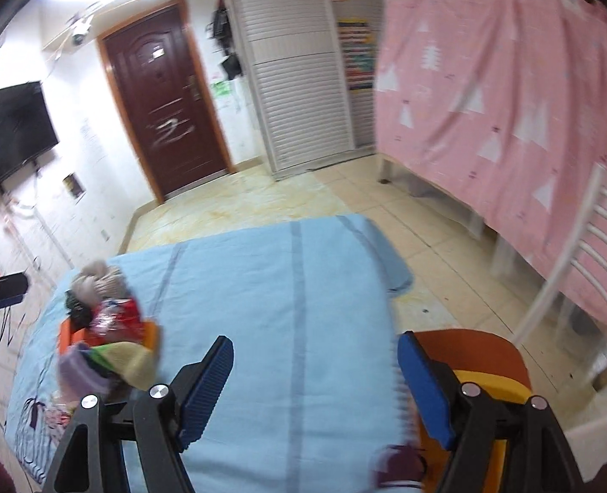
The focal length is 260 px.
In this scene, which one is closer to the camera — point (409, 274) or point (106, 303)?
point (106, 303)

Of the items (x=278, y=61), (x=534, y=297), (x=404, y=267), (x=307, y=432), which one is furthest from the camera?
(x=278, y=61)

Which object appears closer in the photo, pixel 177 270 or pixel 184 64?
pixel 177 270

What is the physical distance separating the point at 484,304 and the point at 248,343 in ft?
3.808

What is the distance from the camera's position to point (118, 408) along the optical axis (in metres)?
0.062

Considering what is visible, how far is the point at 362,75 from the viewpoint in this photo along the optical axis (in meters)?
1.905

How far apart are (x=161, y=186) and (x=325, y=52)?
6.566ft

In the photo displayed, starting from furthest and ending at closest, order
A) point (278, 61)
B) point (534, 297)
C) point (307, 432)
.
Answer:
1. point (278, 61)
2. point (534, 297)
3. point (307, 432)

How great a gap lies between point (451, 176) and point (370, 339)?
130.1cm

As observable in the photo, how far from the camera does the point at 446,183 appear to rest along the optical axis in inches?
48.22

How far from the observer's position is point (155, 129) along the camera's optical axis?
205.6 centimetres

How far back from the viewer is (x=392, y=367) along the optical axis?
16.7 cm

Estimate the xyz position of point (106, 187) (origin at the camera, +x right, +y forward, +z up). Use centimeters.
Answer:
(-177.4, 182.5, 57.7)

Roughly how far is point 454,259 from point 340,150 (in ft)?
4.835

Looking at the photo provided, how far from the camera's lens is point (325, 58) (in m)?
1.696

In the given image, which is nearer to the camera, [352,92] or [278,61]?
[278,61]

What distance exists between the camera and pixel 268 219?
177.0 centimetres

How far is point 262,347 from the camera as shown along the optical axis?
0.202 metres

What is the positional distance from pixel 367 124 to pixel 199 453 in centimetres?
252.5

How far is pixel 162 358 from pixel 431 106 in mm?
1516

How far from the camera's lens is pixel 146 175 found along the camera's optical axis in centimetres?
222.5

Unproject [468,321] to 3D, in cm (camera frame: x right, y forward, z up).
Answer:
(70.6, 92.5, -30.5)

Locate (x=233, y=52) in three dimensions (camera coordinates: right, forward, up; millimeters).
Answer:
(-527, 1517, 1469)
